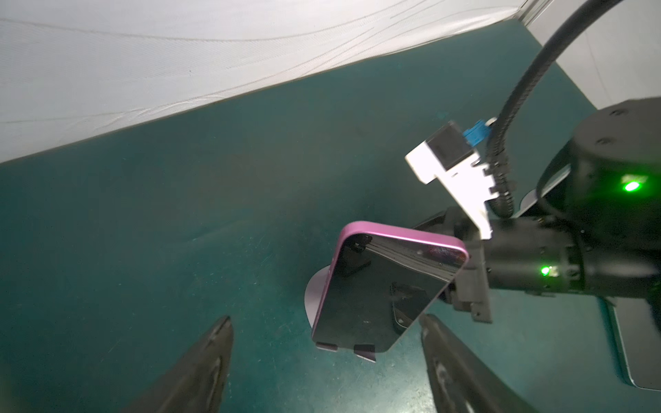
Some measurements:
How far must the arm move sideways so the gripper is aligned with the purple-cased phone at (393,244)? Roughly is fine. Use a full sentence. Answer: Measured left/right from the fingertips, the purple-cased phone at (393,244) sits 3 cm to the right.
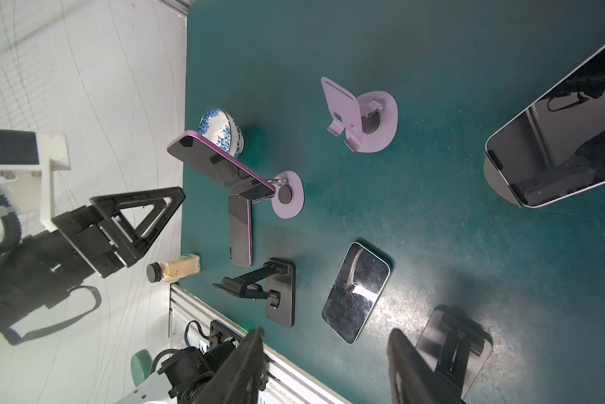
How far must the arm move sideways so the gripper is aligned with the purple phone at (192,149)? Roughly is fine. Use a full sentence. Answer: Measured left/right from the fingertips, the purple phone at (192,149) sits 17 cm to the left.
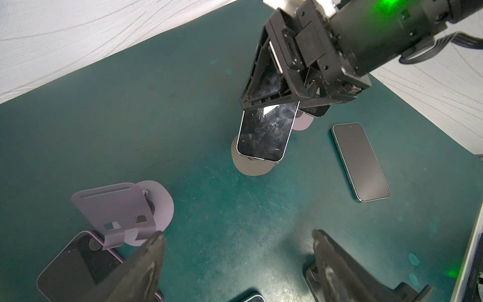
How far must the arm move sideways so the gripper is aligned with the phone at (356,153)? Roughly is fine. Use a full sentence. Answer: Measured left/right from the fingertips, the phone at (356,153) sits 24 cm to the right.
